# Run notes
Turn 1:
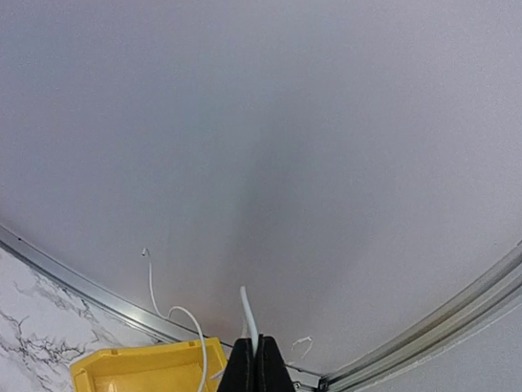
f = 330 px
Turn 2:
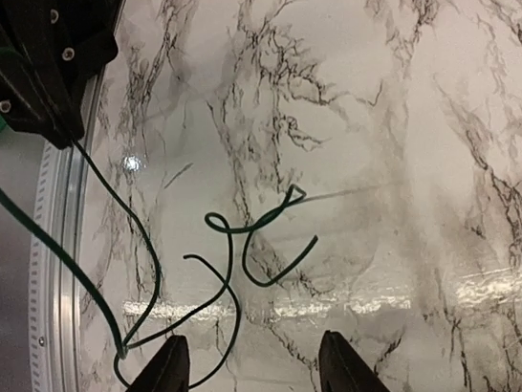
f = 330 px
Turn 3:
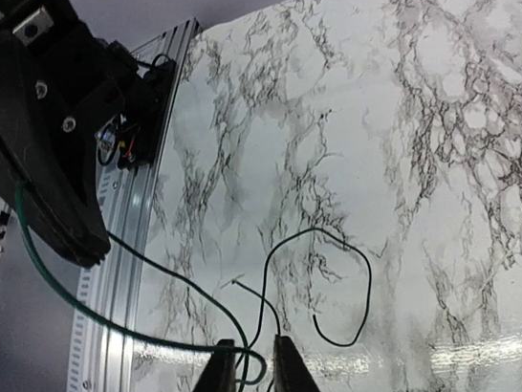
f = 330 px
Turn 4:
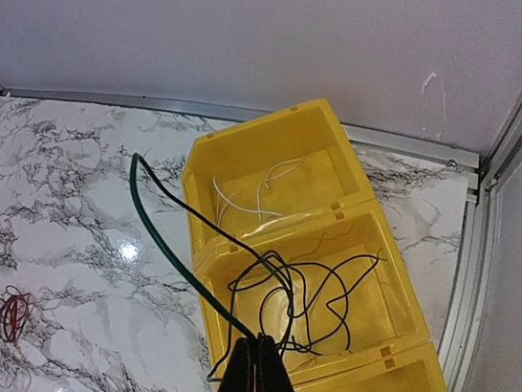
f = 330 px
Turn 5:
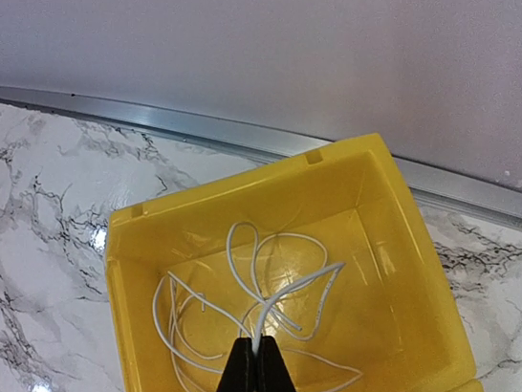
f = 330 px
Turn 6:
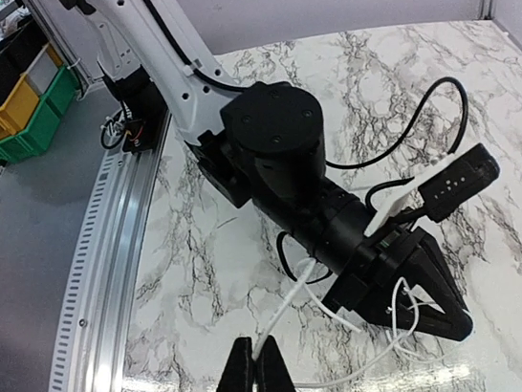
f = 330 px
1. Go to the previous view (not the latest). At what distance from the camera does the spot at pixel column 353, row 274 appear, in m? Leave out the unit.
0.197
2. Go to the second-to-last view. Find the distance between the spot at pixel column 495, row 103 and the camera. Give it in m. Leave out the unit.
0.145
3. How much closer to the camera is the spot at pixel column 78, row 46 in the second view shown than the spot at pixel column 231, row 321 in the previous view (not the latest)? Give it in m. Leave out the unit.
0.062
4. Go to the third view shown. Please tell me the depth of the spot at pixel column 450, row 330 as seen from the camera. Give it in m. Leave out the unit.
0.200
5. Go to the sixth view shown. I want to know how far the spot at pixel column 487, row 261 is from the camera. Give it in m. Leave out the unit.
0.304
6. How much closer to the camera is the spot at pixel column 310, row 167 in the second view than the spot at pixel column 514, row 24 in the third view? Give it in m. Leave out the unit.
0.087
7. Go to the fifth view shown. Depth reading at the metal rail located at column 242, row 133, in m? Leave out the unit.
0.256
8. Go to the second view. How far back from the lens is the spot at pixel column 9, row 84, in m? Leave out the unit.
0.079
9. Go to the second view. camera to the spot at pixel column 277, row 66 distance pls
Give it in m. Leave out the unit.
0.200
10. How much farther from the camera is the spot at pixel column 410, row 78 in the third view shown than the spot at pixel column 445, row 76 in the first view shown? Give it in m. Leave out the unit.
0.118
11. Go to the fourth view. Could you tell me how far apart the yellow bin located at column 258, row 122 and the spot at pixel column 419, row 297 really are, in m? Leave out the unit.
0.234
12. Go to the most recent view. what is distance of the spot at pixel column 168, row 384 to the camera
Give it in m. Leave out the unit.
0.314
